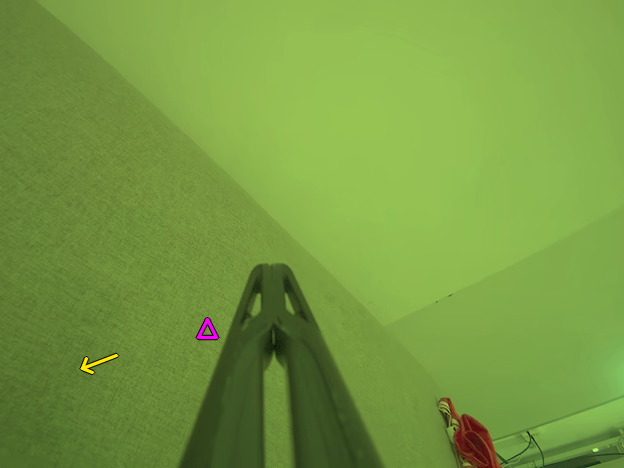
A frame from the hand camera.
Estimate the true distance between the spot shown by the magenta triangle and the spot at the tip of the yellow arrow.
8.4 cm
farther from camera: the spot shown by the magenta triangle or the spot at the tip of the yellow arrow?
the spot shown by the magenta triangle
